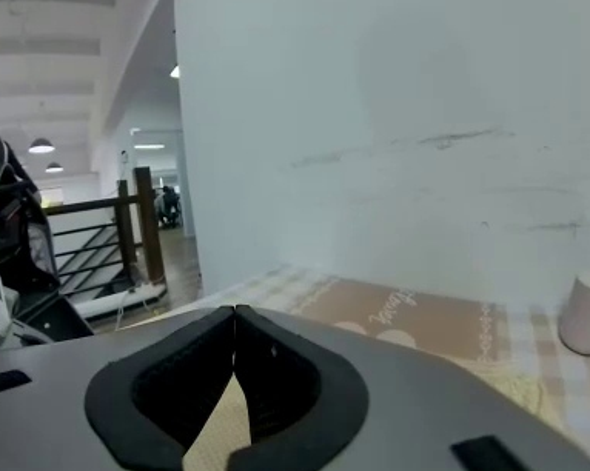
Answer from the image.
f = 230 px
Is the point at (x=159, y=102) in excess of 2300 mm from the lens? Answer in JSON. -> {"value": true}
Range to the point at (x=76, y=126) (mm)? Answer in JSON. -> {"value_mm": 3007}
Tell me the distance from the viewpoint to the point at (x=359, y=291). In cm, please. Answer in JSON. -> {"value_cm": 50.6}
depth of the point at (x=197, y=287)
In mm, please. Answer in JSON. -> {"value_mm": 2251}
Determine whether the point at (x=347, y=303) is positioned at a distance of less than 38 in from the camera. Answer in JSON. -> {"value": true}
